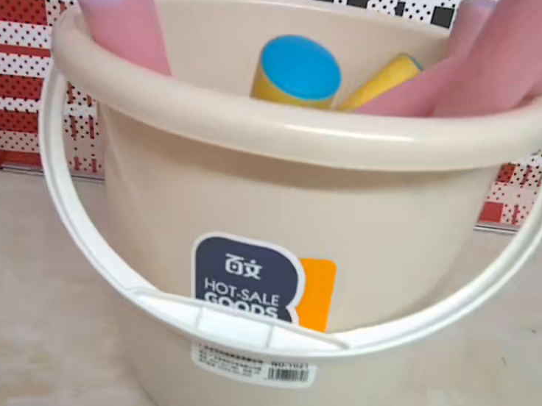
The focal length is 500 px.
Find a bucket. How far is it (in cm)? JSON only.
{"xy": [292, 221], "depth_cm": 15.7}
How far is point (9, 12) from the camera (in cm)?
44.2
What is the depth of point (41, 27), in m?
0.448
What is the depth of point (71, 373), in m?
0.288
